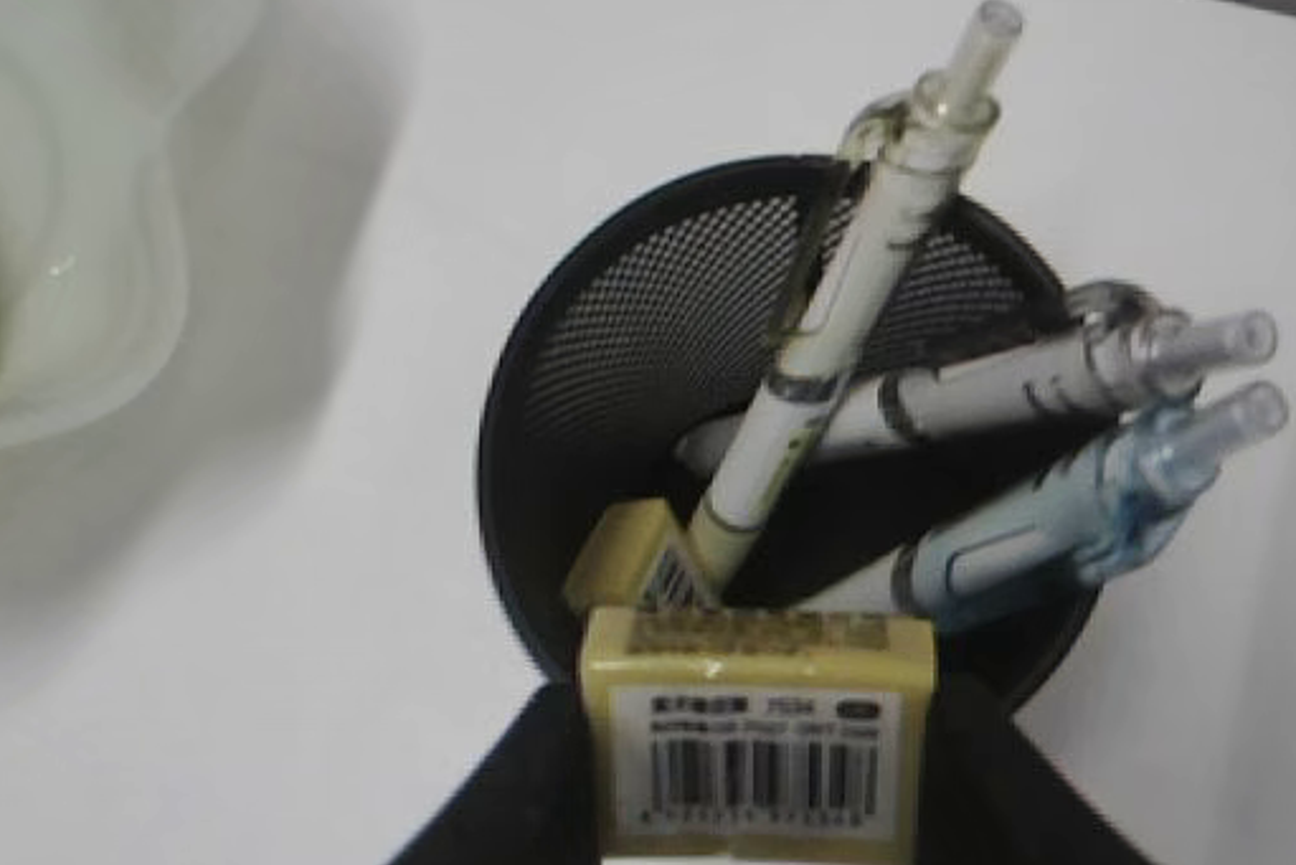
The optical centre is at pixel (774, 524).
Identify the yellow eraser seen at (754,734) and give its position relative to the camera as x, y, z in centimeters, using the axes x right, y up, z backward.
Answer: (-0.2, -1.8, -10.9)
